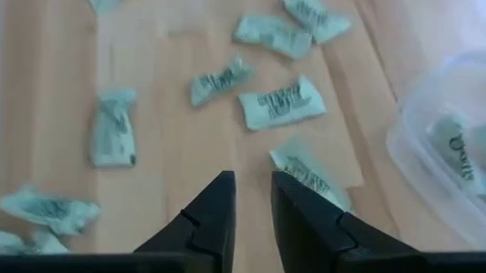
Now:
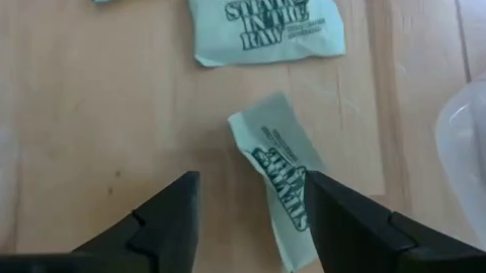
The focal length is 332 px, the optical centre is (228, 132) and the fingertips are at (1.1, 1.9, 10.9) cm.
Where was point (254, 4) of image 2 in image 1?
[272, 95]
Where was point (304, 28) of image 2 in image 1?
[300, 103]
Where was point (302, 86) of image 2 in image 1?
[306, 132]
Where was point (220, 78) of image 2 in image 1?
[261, 135]
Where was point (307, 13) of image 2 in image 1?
[300, 95]
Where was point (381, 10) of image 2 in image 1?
[342, 87]
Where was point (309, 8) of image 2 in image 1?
[301, 93]
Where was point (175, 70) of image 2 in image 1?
[237, 133]
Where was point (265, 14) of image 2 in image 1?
[279, 99]
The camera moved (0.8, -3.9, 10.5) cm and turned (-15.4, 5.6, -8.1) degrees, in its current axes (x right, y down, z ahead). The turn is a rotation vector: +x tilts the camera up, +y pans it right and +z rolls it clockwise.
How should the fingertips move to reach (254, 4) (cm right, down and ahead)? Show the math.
Same point in image 1: (272, 95)
Lens distortion: small
Corrected for the turn = (272, 95) rotated by (15.4, -5.6, 8.1) degrees = (253, 5)
Shift in x = 253 - 254 = -1 px, too small to triangulate
Depth by eye ≈ 12.3 cm
Right of the camera = (x - centre x) × depth / focal length = (254 - 228) × 12.3 / 332 = 1.0 cm
Down from the camera = (y - centre y) × depth / focal length = (4 - 132) × 12.3 / 332 = -4.7 cm
From the fingertips = (right, down, depth) - fingertips = (1.0, -4.7, 12.3) - (1.1, 1.9, 10.9) = (-0.1, -6.6, 1.4) cm
Between the fingers? no
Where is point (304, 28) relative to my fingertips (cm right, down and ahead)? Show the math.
Same point in image 1: (300, 103)
Lens distortion: small
Corrected for the turn = (300, 103) rotated by (15.4, -5.6, 8.1) degrees = (280, 19)
Shift in x = 280 - 304 = -24 px
Pixels from centre = 280 - 228 = 52 px
Depth = (focal length × move right - pixels from centre × move ahead) / shift = (332 × 0.8 - 52 × 10.5) / (-24) = (265.6 - 546) / (-24) = -280.4 / (-24) = 11.7 cm
Right of the camera = (x - centre x) × depth / focal length = (304 - 228) × 11.7 / 332 = 2.7 cm
Down from the camera = (y - centre y) × depth / focal length = (28 - 132) × 11.7 / 332 = -3.7 cm
From the fingertips = (right, down, depth) - fingertips = (2.7, -3.7, 11.7) - (1.1, 1.9, 10.9) = (1.6, -5.6, 0.8) cm
Between the fingers? no
